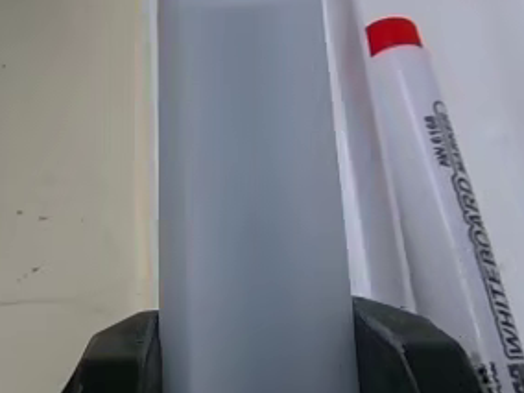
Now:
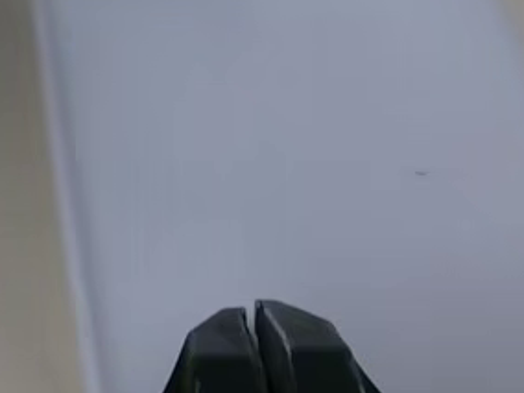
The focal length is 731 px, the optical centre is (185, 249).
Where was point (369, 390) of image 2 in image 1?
on the gripper
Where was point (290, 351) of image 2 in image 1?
on the gripper
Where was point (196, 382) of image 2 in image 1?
on the gripper
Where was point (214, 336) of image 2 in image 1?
on the gripper
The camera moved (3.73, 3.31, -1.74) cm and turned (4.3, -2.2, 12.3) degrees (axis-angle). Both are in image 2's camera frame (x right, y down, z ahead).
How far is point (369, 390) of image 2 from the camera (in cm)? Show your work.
Same point in image 1: it moves with the camera, so can't triangulate
Depth ≈ 7.3 cm
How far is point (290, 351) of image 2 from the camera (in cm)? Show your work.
Same point in image 1: it moves with the camera, so can't triangulate
Depth ≈ 7.4 cm
